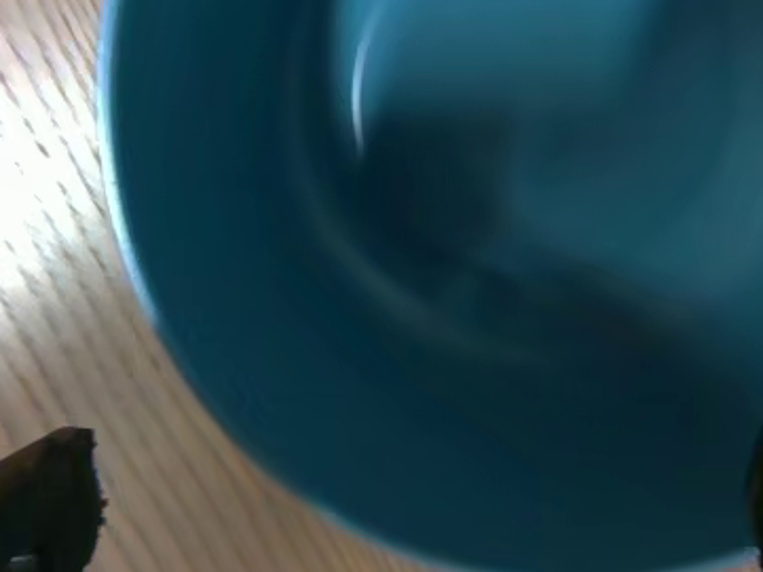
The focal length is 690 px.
fingers to the blue bowl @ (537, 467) forward along the approach axis	4 cm
the blue bowl horizontal side vs hand	right
Aim at the blue bowl image vertical direction	down
